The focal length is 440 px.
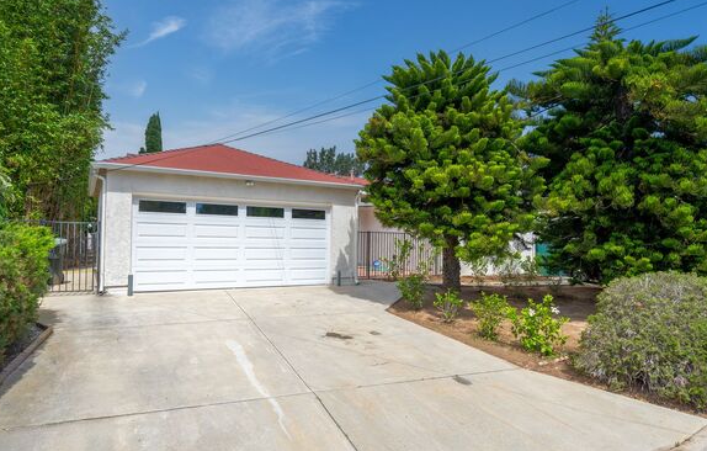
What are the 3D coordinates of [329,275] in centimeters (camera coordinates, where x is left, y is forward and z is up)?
(62, 1158, -132)

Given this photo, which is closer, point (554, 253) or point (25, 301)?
point (25, 301)

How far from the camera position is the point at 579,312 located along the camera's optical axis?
359 inches

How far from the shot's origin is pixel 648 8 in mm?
7149

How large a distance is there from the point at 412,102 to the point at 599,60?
12.5 ft

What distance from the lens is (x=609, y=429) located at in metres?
3.85

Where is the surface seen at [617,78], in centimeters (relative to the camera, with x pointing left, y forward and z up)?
(-514, 854, 286)

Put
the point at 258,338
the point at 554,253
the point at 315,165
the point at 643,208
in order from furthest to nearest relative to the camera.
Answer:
the point at 315,165, the point at 554,253, the point at 643,208, the point at 258,338

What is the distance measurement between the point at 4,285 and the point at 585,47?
1100cm

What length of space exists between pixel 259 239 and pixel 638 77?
851 centimetres

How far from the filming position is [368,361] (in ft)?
17.9

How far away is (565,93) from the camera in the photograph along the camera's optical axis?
8923 mm

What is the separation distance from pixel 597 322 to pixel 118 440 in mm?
5079

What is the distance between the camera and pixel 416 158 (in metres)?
8.40

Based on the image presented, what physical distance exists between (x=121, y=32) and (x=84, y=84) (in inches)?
103

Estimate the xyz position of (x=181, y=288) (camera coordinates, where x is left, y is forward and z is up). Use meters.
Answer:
(3.81, 9.85, -1.42)

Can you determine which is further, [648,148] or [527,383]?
[648,148]

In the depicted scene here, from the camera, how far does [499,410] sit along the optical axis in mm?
4128

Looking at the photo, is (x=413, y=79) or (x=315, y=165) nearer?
(x=413, y=79)

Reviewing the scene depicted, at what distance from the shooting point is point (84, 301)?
861 cm

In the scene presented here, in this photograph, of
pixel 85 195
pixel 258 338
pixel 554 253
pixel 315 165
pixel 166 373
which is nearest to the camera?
pixel 166 373

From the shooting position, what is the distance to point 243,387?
14.7ft

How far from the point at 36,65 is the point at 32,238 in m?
9.37
